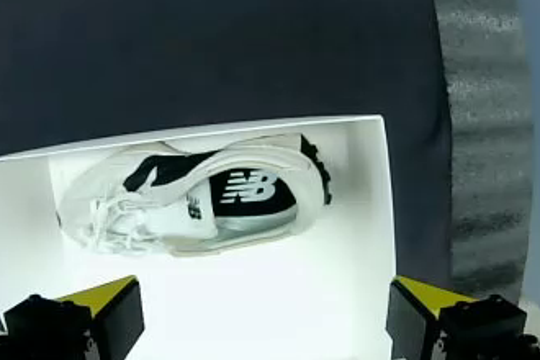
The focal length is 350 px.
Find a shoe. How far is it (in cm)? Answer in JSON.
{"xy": [156, 197], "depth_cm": 29.2}
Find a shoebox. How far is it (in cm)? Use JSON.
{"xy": [261, 349], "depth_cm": 37.9}
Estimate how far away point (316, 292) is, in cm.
36.6
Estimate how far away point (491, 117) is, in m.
0.334
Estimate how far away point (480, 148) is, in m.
0.339
